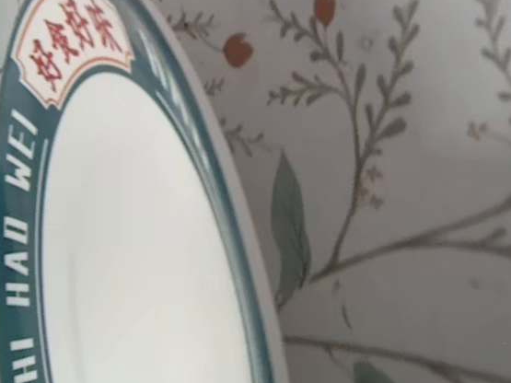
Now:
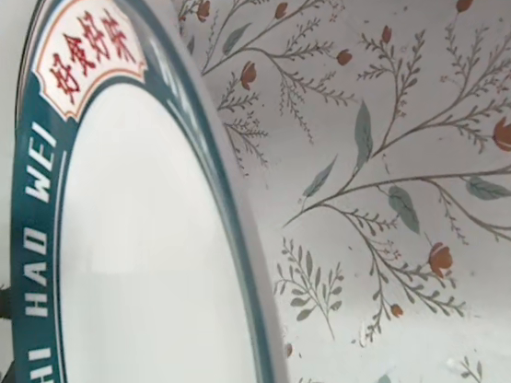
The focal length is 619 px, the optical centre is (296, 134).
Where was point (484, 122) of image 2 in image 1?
out of view
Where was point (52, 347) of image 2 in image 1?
moved
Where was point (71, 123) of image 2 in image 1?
moved
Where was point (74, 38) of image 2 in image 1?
moved
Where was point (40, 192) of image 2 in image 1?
moved
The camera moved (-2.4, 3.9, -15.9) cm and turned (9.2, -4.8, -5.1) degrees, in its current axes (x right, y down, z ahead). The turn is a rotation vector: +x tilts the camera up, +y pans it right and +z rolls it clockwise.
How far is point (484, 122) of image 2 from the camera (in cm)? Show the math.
Same point in image 1: out of view, so can't triangulate
Estimated depth ~ 23.7 cm
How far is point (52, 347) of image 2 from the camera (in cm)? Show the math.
Same point in image 1: it moved, so can't triangulate
Estimated depth ~ 20.5 cm
